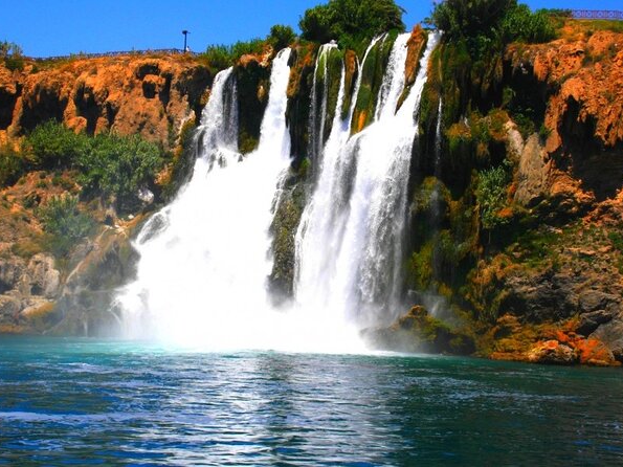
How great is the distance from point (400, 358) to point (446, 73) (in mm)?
18154

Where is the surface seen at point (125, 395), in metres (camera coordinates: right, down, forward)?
(-4.84, 4.20, 25.35)

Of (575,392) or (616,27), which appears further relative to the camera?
(616,27)

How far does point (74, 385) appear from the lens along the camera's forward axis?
89.4ft

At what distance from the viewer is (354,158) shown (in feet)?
170

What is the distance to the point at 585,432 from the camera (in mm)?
21283

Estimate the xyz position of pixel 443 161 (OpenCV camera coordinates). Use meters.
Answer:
(6.58, -3.58, 48.58)

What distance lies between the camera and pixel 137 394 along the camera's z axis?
84.0ft

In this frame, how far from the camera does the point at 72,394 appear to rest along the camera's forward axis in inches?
997

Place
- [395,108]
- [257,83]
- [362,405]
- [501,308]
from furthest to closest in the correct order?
[257,83] → [395,108] → [501,308] → [362,405]

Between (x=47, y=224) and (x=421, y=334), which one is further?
(x=47, y=224)

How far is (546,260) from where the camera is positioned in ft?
140

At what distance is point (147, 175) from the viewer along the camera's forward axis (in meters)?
70.7

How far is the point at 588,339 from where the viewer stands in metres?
39.7

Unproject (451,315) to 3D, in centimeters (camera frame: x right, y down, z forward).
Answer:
(652, 382, 4520)

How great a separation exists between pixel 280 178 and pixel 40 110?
28469 mm

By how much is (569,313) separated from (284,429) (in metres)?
23.1

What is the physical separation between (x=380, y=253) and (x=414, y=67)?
11181 mm

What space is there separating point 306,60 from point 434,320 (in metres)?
24.0

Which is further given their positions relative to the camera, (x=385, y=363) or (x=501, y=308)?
(x=501, y=308)

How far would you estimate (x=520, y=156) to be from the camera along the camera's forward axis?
46052 mm

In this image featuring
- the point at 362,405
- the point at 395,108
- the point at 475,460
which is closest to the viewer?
the point at 475,460

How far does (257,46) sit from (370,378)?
4258 centimetres
